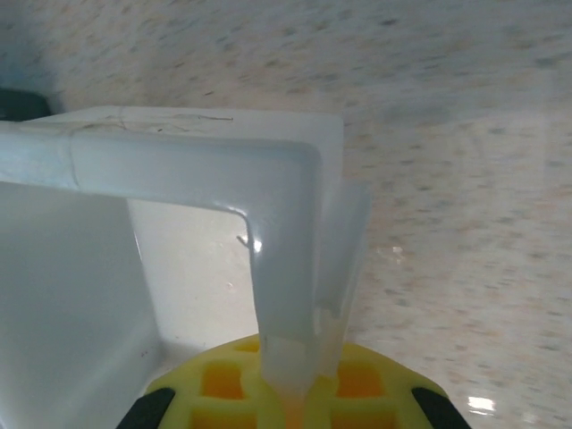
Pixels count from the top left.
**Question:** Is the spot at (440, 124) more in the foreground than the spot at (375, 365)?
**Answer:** No

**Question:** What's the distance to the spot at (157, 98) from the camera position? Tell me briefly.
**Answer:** Maybe 0.174m.

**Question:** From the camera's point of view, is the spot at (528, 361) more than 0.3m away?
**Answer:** No

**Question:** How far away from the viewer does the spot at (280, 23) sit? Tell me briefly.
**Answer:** Roughly 0.148m.

